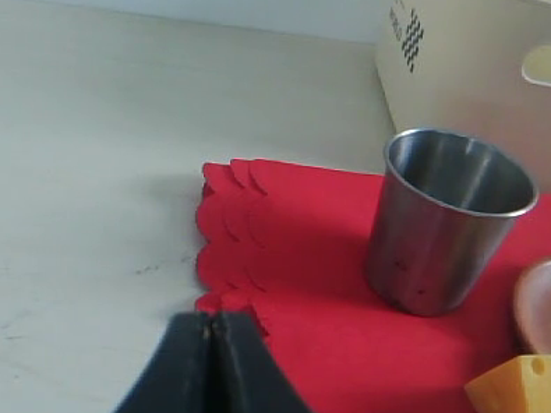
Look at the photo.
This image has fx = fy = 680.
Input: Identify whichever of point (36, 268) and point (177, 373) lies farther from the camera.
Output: point (36, 268)
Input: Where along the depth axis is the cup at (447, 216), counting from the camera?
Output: 0.327 m
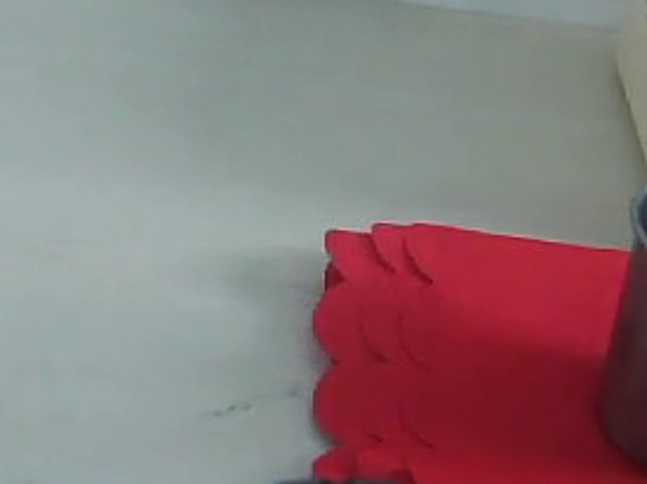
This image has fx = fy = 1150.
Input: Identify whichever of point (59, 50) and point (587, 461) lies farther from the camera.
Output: point (59, 50)
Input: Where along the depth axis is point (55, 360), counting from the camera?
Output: 0.381 m
